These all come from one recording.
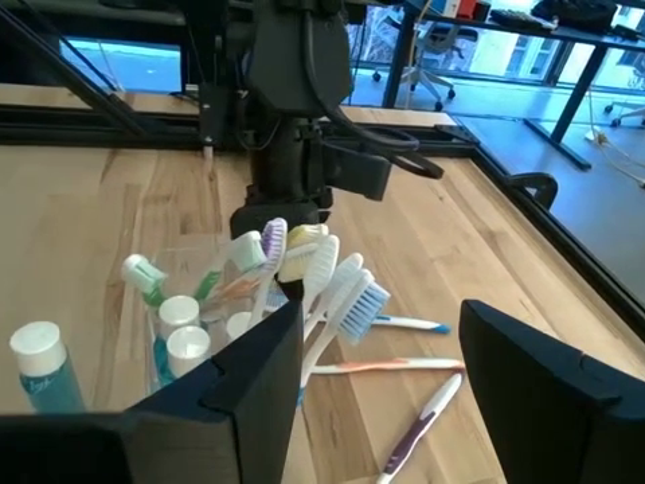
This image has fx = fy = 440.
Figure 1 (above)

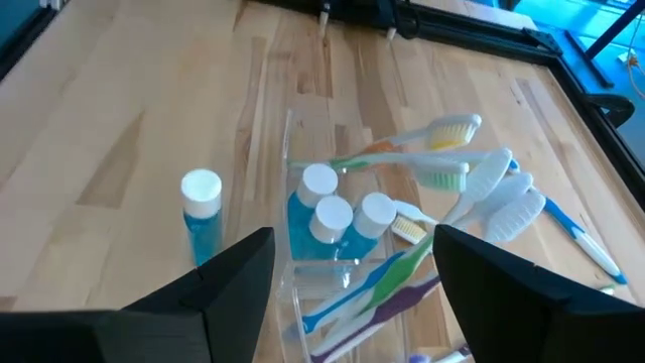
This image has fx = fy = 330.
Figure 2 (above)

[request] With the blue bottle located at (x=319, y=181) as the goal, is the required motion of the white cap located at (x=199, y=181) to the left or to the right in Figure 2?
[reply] right
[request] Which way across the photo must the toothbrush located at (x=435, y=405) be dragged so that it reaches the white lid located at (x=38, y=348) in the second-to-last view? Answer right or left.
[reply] left
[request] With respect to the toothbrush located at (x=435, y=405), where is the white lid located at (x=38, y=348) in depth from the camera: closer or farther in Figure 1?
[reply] closer
